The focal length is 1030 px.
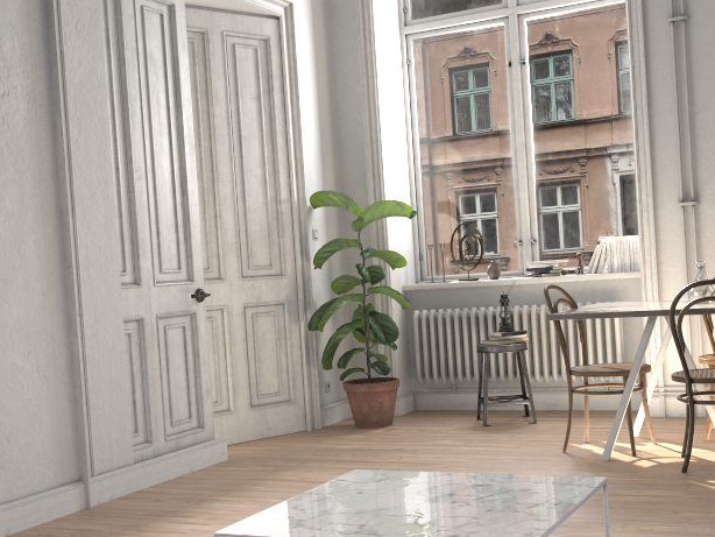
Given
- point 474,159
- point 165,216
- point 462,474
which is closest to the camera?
point 462,474

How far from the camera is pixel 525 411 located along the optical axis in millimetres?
7066

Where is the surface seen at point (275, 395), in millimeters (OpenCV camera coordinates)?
(-551, 851, 6891)

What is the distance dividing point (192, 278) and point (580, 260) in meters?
2.78

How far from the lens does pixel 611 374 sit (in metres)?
5.45

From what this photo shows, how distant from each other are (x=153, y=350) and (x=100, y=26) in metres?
1.72

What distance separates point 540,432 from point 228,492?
7.04 ft

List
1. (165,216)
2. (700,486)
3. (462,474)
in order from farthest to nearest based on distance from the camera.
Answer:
(165,216) > (700,486) > (462,474)

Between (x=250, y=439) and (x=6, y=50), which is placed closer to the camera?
(x=6, y=50)

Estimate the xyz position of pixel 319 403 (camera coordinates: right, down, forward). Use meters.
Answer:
(-0.26, 0.93, 7.09)

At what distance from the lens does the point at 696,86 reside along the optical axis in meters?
6.55

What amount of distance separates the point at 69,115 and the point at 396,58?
132 inches

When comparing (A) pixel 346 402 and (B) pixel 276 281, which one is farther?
(A) pixel 346 402

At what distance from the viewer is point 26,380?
4714 millimetres

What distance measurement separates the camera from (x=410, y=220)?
311 inches

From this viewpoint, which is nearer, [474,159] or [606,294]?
[606,294]

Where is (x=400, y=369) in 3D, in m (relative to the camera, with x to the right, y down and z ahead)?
(0.31, 0.75, 7.57)

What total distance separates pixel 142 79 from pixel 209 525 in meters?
2.55

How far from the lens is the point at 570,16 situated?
741 centimetres

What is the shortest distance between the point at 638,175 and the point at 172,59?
9.94 ft

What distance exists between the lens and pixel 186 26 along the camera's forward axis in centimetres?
657

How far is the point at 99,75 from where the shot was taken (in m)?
5.32

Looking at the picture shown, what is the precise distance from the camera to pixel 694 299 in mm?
4871
